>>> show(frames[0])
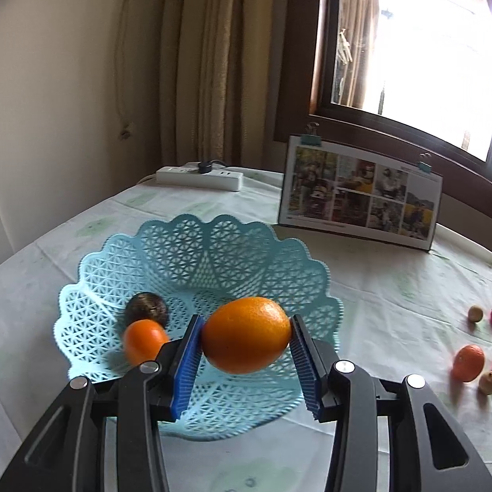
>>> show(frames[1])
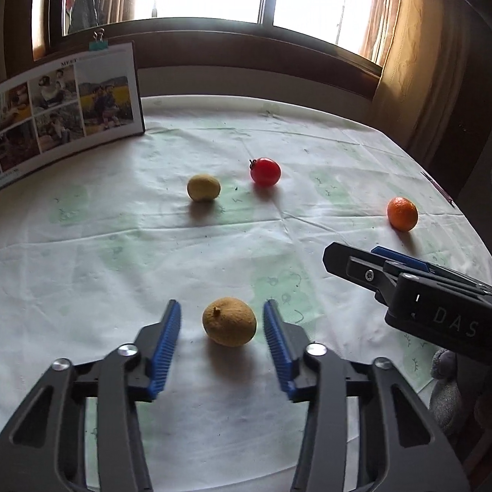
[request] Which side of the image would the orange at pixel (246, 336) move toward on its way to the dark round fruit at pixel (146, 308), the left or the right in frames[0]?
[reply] left
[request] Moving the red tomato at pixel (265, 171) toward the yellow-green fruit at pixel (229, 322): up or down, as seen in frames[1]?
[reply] down
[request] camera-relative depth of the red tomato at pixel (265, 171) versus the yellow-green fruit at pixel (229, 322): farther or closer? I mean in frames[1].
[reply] farther
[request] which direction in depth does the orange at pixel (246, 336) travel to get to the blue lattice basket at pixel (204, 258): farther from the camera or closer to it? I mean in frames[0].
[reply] farther
